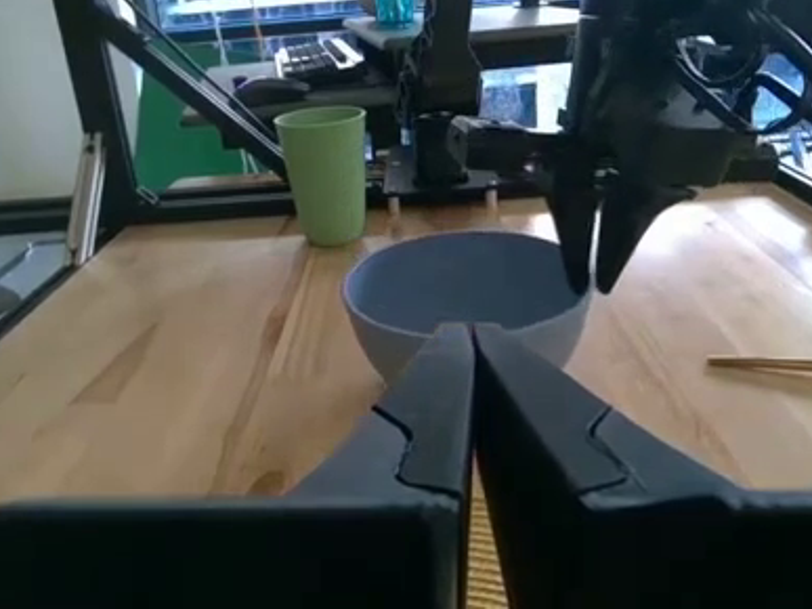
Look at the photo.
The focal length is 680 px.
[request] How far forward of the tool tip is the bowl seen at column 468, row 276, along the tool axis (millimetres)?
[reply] 321 millimetres.
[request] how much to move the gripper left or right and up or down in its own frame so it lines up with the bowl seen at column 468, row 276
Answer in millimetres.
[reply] 26 millimetres to the right, then 131 millimetres down.
